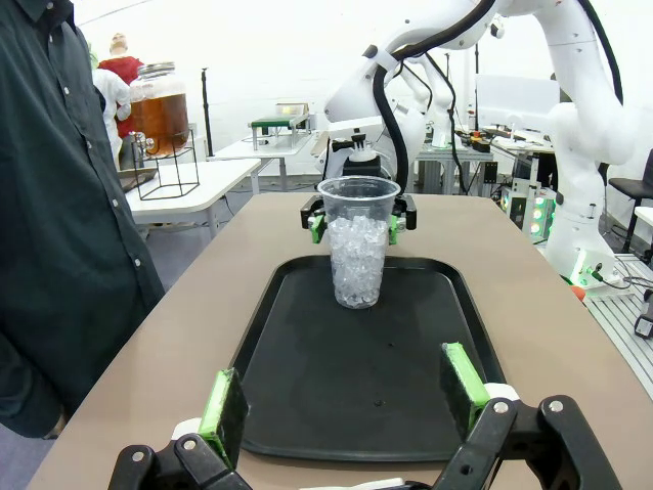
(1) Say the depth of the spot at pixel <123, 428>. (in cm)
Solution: 28.1
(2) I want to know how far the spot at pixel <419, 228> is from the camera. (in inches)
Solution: 26.8
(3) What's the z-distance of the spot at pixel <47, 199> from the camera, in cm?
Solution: 33.4
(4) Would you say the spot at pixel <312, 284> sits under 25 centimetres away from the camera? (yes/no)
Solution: No
